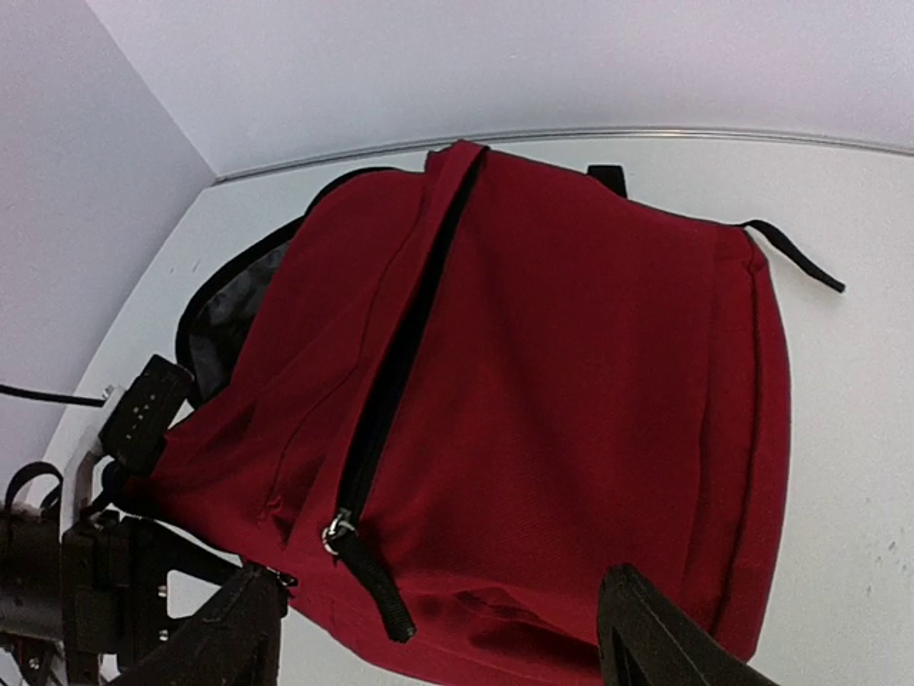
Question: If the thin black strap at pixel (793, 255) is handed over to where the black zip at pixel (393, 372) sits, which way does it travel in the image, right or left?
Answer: left

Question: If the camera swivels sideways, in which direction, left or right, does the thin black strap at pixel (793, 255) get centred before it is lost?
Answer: right

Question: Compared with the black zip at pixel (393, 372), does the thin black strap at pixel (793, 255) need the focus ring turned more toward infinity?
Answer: yes

